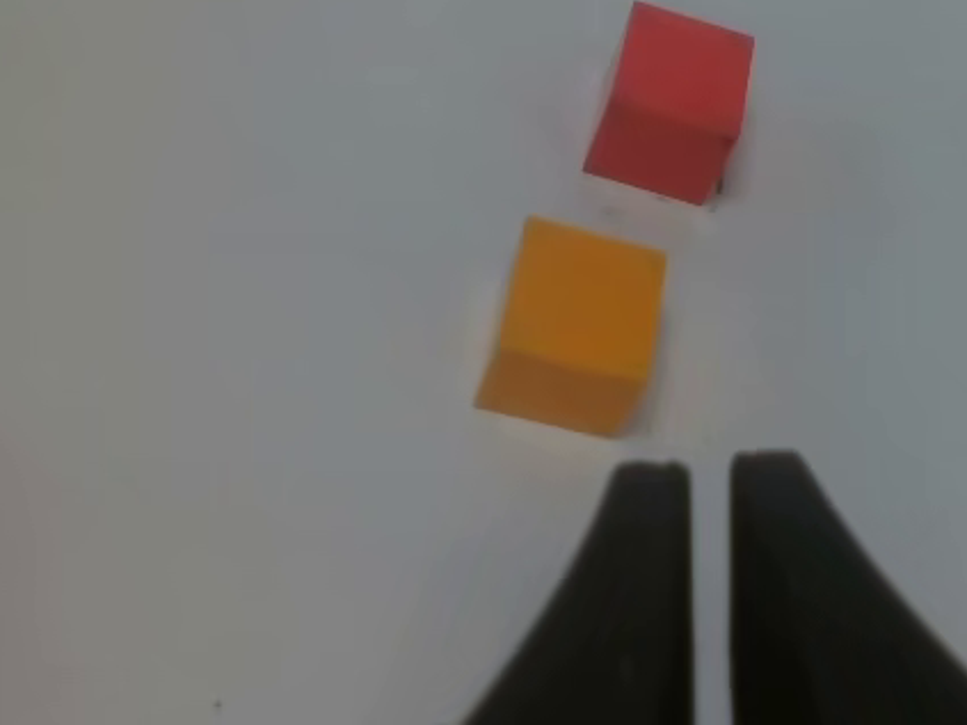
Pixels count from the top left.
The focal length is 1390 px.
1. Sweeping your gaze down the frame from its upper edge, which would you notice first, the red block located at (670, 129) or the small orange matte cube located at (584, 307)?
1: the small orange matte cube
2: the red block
2
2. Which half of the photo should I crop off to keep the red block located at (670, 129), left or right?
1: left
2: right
1
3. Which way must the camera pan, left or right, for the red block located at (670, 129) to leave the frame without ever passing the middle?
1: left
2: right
1
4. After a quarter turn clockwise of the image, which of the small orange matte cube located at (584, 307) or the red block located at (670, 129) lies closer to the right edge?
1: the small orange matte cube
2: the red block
2
